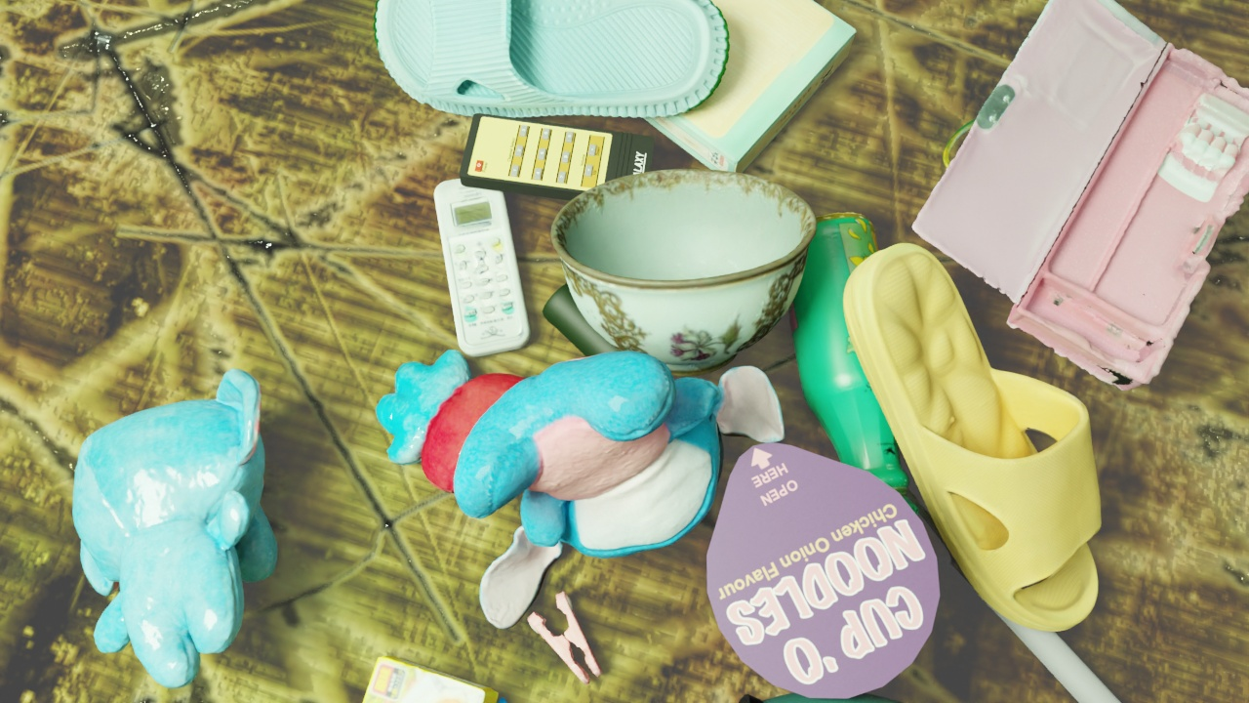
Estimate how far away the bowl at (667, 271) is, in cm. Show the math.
Endpoints: (551, 233), (814, 233)
Physical span ≈ 16.7 cm
Span in pixels = 814 - 551 = 263 px
Focal length ≈ 900 px
Distance = focal length · physical span / span in pixels = 900 · 16.7 / 263 = 57.1 cm
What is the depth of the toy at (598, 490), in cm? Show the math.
Endpoints: (479, 586), (784, 427)
Physical span ≈ 19.8 cm
Span in pixels = √((784 - 479)² + (586 - 427)²) = 344 px
Distance = focal length · physical span / span in pixels = 900 · 19.8 / 344 = 51.8 cm
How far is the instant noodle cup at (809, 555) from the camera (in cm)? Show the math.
Endpoints: (803, 449), (804, 697)
Physical span ≈ 14.7 cm
Span in pixels = √((804 - 803)² + (697 - 449)²) = 248 px
Distance = focal length · physical span / span in pixels = 900 · 14.7 / 248 = 53.3 cm
